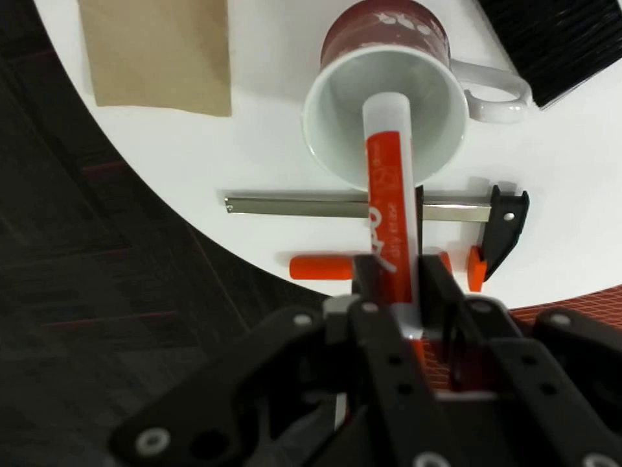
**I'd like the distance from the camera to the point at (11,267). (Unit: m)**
1.65 metres.

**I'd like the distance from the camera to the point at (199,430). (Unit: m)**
0.08 metres.

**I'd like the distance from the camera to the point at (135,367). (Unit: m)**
1.99 metres.

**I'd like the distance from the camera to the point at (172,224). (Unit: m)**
1.44 metres.

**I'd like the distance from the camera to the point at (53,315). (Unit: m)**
1.81 metres.

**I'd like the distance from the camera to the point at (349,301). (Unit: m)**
0.14 metres.

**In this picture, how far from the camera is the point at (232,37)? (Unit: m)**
0.34 metres.

